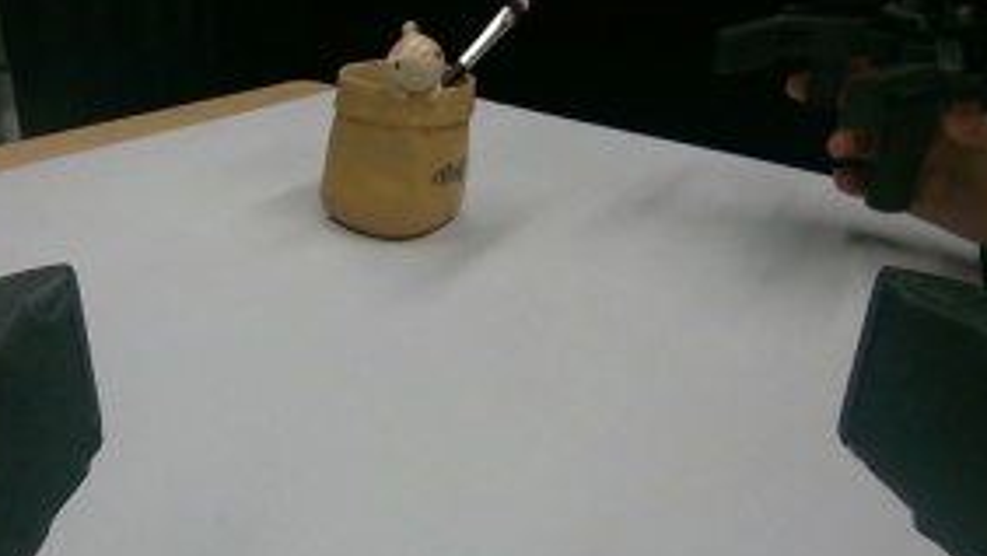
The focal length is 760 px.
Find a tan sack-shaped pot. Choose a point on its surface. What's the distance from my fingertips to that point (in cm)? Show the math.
Where the fingertips would meet: at (484, 335), depth: about 11.2 cm
Tan sack-shaped pot: at (397, 152), depth: about 38.6 cm
Forward = object depth - fingertip depth = 38.6 - 11.2 = 27.4 cm
Right of the fingertips: about -2.0 cm
Down from the fingertips: about -8.8 cm
Straight-line distance = sqrt(forward^2 + right^2 + down^2) = sqrt(27.4^2 + (-2.0)^2 + (-8.8)^2) = 28.8 cm
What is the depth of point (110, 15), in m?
2.406
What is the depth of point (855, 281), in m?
0.413
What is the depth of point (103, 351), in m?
0.296
